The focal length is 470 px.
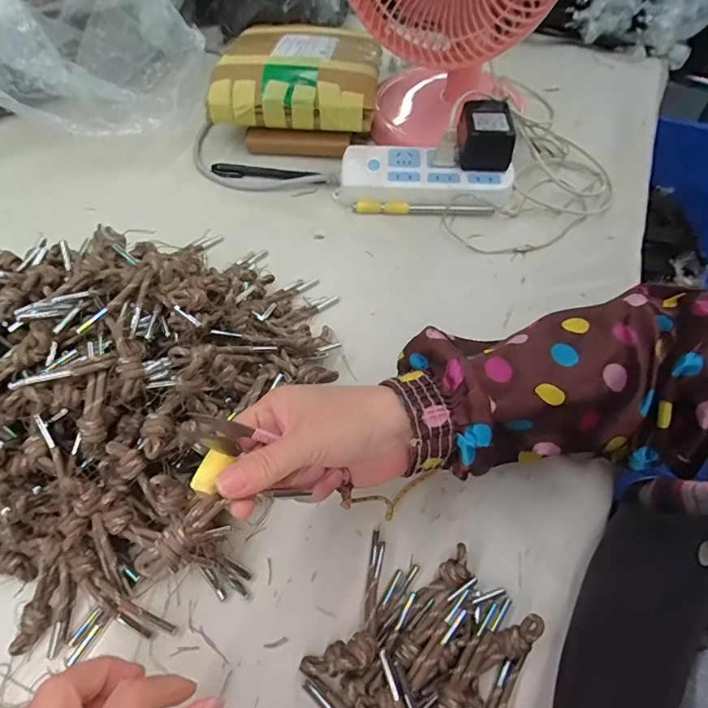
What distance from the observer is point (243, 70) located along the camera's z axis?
531 mm

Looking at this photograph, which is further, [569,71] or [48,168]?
[569,71]

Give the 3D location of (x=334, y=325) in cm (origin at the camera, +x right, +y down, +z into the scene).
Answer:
(-1.7, -2.6, 42.7)

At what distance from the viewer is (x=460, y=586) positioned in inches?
11.74

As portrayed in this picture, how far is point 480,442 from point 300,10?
26.70 inches

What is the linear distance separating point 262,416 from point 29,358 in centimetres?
16.8

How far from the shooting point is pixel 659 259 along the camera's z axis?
1.103m

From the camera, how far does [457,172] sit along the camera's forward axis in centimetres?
50.0

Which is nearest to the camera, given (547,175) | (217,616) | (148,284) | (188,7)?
(217,616)

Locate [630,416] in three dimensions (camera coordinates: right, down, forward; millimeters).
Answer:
(173, 39, 293)

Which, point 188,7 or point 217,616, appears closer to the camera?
point 217,616

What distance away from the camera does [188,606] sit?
30.2 cm

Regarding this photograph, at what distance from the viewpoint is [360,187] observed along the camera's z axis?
0.499 metres

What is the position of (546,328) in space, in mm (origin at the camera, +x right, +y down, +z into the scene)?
(133, -18, 324)

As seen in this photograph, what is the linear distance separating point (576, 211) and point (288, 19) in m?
0.485

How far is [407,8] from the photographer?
1.584ft

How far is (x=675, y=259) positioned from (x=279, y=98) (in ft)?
3.403

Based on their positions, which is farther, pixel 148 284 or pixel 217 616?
pixel 148 284

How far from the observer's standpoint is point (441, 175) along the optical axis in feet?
1.637

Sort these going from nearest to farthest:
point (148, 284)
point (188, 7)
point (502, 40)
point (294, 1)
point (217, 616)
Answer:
point (217, 616) → point (148, 284) → point (502, 40) → point (294, 1) → point (188, 7)

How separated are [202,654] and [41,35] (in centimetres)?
61.3

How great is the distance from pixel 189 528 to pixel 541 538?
232 mm

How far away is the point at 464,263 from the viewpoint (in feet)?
1.532
